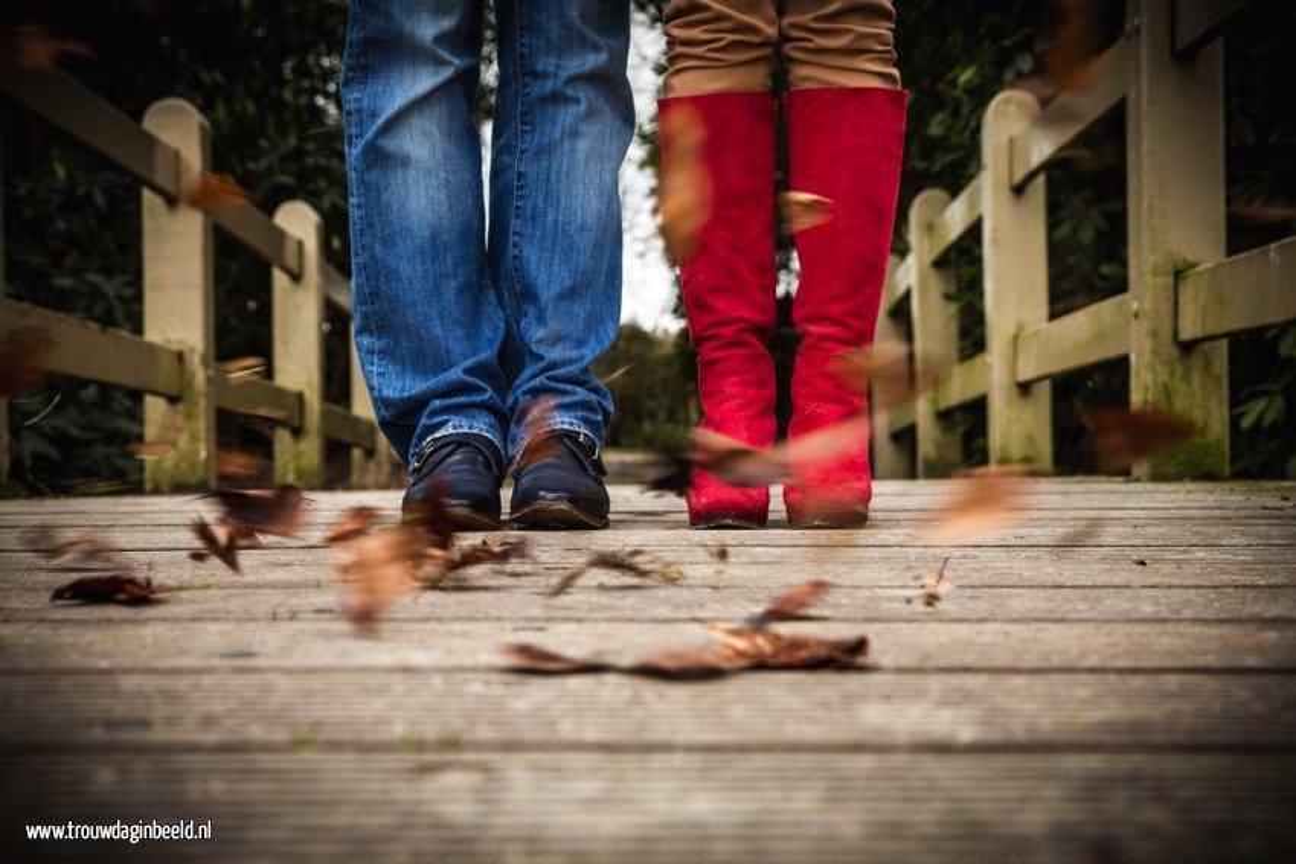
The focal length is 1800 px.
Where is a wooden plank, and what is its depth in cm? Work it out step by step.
Position in the image: (1068, 118)
Edges: (1011, 182), (1129, 49)
Apparent span = sqrt((1129 - 1011)^2 + (182 - 49)^2) = 178 px
True span ≈ 30.6 cm
Depth = focal length * true span / apparent span = 1800 * 30.6 / 178 = 309.4 cm
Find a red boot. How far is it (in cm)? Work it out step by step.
Position in the image: (839, 276)
Edges: (824, 526), (851, 90)
Apparent span = sqrt((851 - 824)^2 + (526 - 90)^2) = 437 px
True span ≈ 48.2 cm
Depth = focal length * true span / apparent span = 1800 * 48.2 / 437 = 198.5 cm
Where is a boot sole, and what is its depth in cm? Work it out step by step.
Position in the image: (555, 517)
Edges: (510, 514), (607, 521)
Apparent span = sqrt((607 - 510)^2 + (521 - 514)^2) = 97 px
True span ≈ 10.3 cm
Depth = focal length * true span / apparent span = 1800 * 10.3 / 97 = 191.1 cm
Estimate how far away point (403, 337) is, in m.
2.062
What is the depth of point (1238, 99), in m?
3.174
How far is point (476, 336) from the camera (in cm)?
211.0
